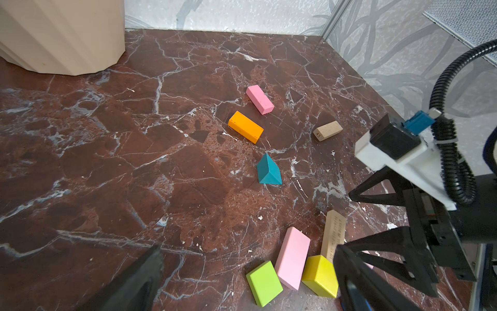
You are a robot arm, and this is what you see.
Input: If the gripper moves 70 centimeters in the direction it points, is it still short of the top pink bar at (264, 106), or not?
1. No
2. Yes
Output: 1.
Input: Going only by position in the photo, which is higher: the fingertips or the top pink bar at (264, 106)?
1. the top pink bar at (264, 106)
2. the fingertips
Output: 1.
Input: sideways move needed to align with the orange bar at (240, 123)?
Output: Left 0.8 centimeters.
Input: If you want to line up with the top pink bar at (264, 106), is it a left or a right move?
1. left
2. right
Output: 2.
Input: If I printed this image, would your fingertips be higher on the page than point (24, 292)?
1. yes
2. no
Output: 1.
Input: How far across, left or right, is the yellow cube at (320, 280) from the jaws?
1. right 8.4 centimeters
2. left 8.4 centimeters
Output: 1.
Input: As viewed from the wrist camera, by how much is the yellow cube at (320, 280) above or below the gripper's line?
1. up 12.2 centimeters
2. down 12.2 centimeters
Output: 2.
